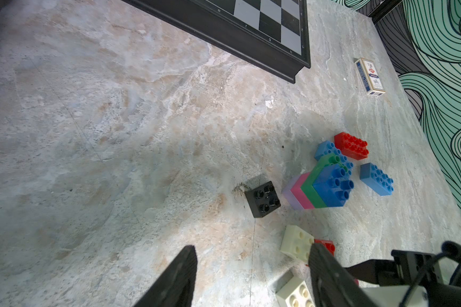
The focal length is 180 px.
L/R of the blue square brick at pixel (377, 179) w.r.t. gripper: right
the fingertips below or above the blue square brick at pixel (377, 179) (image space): below
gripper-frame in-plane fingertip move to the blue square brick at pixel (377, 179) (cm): 22.9 right and 10.5 down
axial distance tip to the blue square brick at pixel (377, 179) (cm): 20.7
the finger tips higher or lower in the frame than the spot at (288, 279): higher
